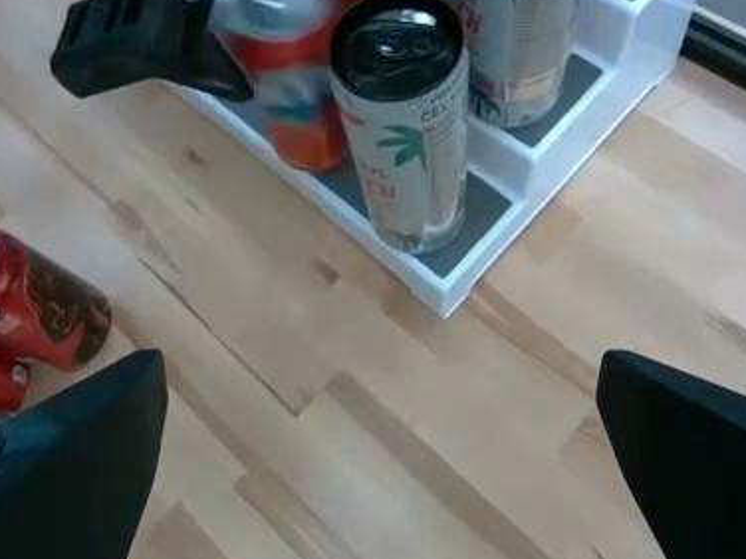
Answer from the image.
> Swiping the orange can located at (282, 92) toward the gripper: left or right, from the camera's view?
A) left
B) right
B
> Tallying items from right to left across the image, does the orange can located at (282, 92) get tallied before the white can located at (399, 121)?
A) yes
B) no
B
